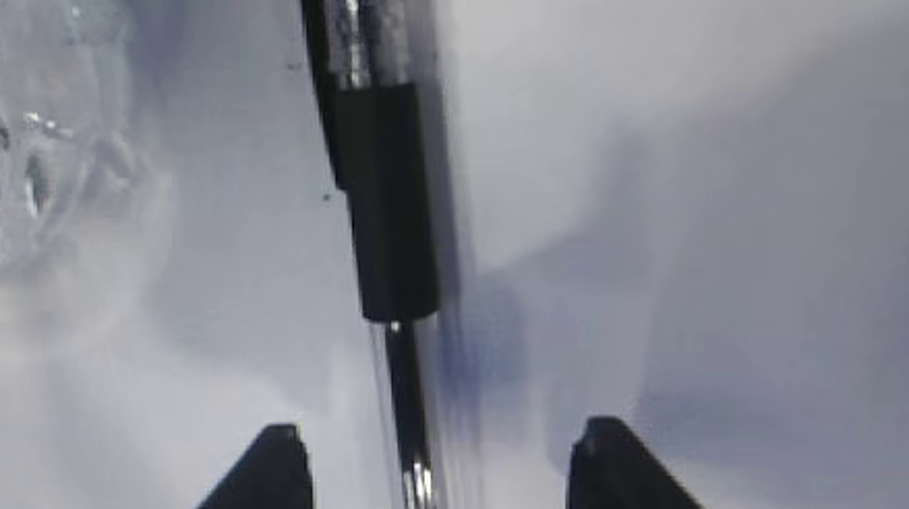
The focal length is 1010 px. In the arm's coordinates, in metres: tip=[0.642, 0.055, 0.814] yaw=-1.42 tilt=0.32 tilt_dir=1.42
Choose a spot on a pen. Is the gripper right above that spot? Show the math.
Pen: at (386, 195)
Going straight down, the gripper lands at: (469, 381)
Offset right in the picture ≈ -0.009 m
Offset up in the picture ≈ 0.028 m
Picture right, in the arm's axes = (cos(yaw), sin(yaw)) = (cos(-1.42), sin(-1.42)) = (0.150, -0.989)
Picture up, in the arm's axes = (-sin(yaw), cos(yaw)) = (0.989, 0.150)
Move = offset right · picture right + offset up · picture up = -0.009 · (0.150, -0.989) + 0.028 · (0.989, 0.150) = (0.026, 0.013) m
Goal = tip + move = (0.642, 0.055) + (0.026, 0.013) = (0.668, 0.068) m
Length of the move = √(0.026² + 0.013²) = 0.029 m
Lined up (within 0.02 m)? 0.029 ≥ 0.02, so no
